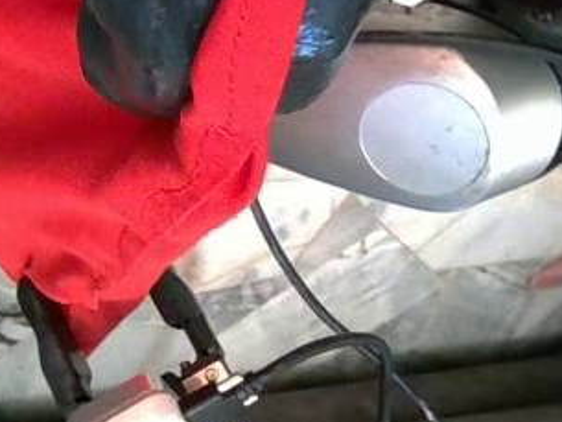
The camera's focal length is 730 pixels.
distance camera the spot at pixel (419, 179)
A rough figure will do.
Answer:
about 34 cm
dist the spot at pixel (542, 15) to the spot at pixel (494, 39)? A rough figure will do.
Answer:
about 2 cm
Which has the lower depth value, the spot at pixel (163, 39) or the spot at pixel (542, 15)?
Answer:
the spot at pixel (163, 39)
How much distance lies between the spot at pixel (163, 39) and the spot at pixel (452, 10), point to point? A rough figure will do.
Answer:
about 29 cm
How far does the camera sit from the spot at pixel (494, 39)? A rough figure will do.
Answer:
about 31 cm
what is distance between the spot at pixel (419, 179) and the spot at pixel (496, 21)
A rough figure will do.
Answer:
about 8 cm
